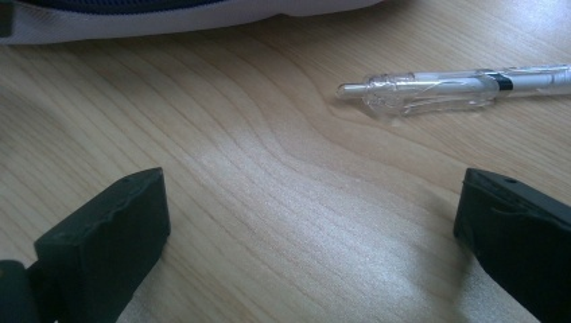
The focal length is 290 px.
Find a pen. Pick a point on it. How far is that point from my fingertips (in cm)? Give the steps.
Where the fingertips would meet: at (307, 183), depth ≈ 11.2 cm
Pen: at (403, 93), depth ≈ 11.1 cm
Forward = object depth - fingertip depth = 11.1 - 11.2 = -0.1 cm
Right of the fingertips ≈ 3.7 cm
Down from the fingertips ≈ -3.5 cm
Straight-line distance = √(forward² + right² + down²) = √((-0.1)² + 3.7² + (-3.5)²) = 5.1 cm
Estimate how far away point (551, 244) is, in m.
0.058
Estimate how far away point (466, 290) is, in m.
0.088
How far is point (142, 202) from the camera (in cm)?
7.2
